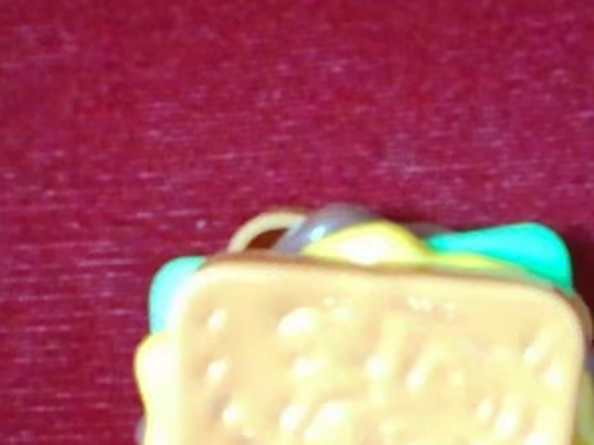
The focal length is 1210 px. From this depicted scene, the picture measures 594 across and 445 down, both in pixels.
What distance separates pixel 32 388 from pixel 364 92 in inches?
2.49

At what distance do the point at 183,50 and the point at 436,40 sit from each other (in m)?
0.034

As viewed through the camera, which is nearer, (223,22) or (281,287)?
(281,287)

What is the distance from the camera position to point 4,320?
0.173 metres

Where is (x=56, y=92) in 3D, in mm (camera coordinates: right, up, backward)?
(-33, 17, -167)

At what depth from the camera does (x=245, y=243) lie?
0.513ft

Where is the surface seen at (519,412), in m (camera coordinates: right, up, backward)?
(0.025, -0.021, -0.134)

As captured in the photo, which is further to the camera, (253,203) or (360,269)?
(253,203)

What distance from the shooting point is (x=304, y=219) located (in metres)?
0.156

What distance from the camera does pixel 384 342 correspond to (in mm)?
136

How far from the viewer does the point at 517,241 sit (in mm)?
146

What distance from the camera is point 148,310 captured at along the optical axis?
16.9 cm

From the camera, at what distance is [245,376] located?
13.8cm

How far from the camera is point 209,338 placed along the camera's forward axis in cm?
13.8

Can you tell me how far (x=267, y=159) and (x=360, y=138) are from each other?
0.013 meters

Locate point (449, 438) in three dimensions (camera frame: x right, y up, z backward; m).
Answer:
(0.017, -0.024, -0.136)

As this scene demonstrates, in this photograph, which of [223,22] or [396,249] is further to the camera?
[223,22]

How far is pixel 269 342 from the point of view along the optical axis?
13.7cm

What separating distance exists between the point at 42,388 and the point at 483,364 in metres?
0.070

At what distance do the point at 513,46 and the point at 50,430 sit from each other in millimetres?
84
